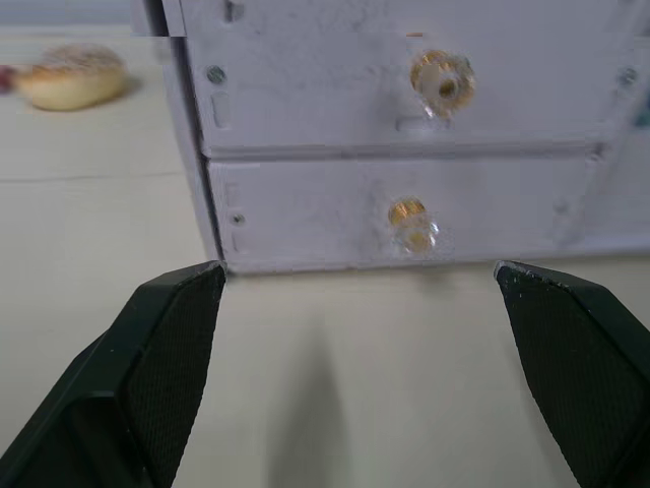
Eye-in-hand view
Is pixel (642, 358) in front of pixel (350, 26), as seen from the camera? Reply YES or NO.
YES

Which one is less deep in the scene, pixel (493, 211) or pixel (582, 100)?
pixel (582, 100)

Depth comparison between pixel (464, 215) and pixel (146, 450): which is farther?
pixel (464, 215)

